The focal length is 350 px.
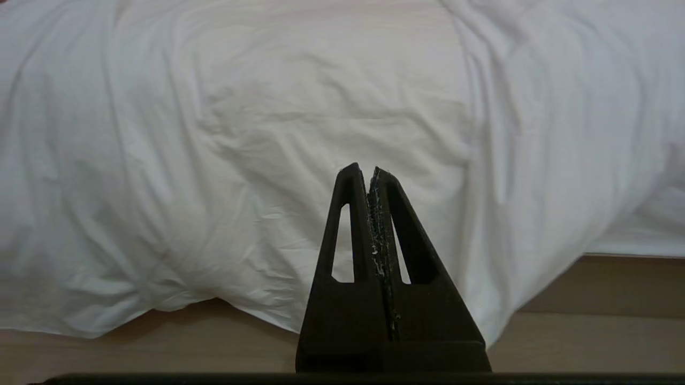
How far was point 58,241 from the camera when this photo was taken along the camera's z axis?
20.28 inches

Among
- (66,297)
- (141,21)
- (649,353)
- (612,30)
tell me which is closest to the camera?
(612,30)

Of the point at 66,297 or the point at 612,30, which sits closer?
the point at 612,30

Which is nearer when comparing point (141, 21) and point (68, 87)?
point (68, 87)

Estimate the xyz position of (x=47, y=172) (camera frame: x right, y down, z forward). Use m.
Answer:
(-0.410, -0.028, 0.474)

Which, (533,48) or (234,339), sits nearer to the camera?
(533,48)

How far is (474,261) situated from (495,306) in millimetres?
56

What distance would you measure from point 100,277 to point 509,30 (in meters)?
0.711

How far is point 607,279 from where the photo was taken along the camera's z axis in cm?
69.4

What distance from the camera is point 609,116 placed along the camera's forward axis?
368 millimetres

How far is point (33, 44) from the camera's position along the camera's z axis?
0.472m

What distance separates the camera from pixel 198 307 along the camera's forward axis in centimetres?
78.7

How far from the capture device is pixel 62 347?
0.735m

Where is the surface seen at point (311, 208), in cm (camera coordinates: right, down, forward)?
(-4.1, 2.0, 44.1)

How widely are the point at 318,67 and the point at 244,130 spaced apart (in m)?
0.121

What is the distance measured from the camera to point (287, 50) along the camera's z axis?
17.36 inches

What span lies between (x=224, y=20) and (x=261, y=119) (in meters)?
0.190

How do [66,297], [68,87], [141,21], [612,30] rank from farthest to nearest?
[66,297] → [141,21] → [68,87] → [612,30]

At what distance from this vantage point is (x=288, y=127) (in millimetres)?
427

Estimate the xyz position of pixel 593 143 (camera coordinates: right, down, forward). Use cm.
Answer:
(26.9, -5.4, 36.8)

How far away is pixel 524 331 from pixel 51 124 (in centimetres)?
92.7

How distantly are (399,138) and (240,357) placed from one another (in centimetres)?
57.9

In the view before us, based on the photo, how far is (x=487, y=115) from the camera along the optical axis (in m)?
0.401
